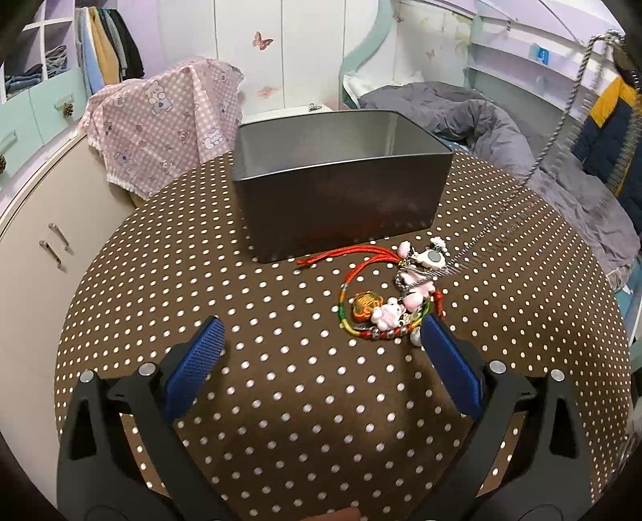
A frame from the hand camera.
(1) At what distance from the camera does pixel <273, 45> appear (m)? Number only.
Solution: 1.098
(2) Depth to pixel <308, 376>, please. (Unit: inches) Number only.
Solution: 4.6
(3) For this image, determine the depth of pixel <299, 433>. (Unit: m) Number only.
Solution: 0.095
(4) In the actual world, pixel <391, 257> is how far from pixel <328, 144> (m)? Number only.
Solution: 0.117
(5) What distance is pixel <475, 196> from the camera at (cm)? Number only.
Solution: 22.1
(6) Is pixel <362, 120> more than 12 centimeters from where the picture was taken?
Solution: Yes.
